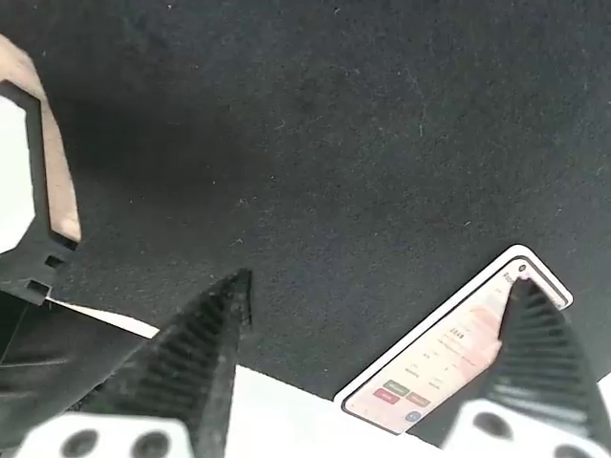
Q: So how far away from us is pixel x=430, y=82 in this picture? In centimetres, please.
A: 19.3 cm
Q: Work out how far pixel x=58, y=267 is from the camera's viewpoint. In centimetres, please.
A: 19.5 cm
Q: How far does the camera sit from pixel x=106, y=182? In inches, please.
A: 7.0 in
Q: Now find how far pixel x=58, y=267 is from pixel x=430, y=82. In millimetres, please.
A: 186 mm
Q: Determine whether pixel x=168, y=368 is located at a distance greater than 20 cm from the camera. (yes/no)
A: no
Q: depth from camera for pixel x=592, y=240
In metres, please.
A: 0.254 m
